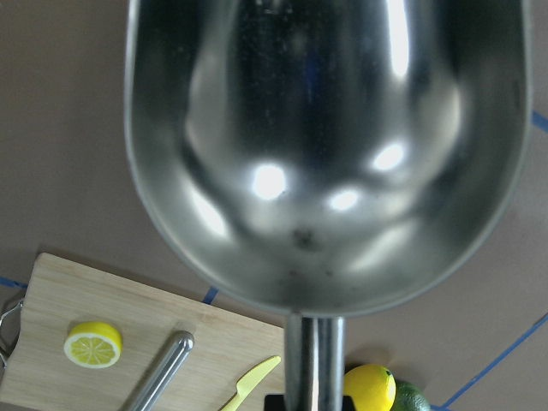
Prompt: I need to know which is nearer the camera, the spot at (217, 108) or the spot at (489, 335).
Response: spot at (217, 108)

Prompt: The spot at (413, 65) — depth (cm)? Round it. Leave out the unit.
Response: 13

Prompt: Does the camera see the spot at (294, 339) at a greater distance than the spot at (301, 113)? Return a boolean.
Response: false

